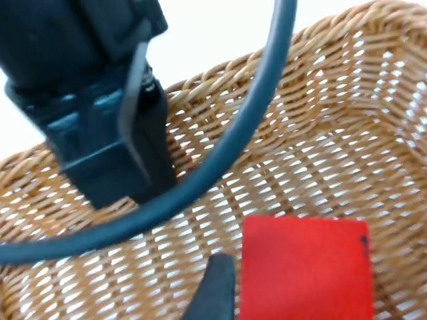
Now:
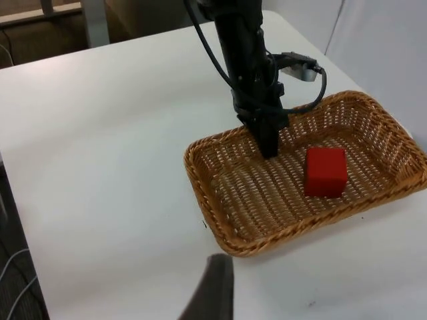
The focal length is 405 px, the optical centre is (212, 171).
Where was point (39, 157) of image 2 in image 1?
out of view
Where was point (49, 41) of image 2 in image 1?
out of view
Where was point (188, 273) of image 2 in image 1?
out of view
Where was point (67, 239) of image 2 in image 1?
out of view
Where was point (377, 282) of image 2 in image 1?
out of view
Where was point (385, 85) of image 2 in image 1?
out of view
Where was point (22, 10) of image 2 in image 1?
out of view
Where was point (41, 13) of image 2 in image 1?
out of view
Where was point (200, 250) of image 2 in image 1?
out of view
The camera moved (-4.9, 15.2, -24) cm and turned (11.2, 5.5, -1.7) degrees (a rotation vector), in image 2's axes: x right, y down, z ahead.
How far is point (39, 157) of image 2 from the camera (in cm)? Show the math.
Match in image 1: out of view, so can't triangulate
Depth by eye ~ 66.5 cm
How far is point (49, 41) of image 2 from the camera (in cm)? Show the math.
Match in image 1: out of view, so can't triangulate
Depth by eye ~ 204.0 cm
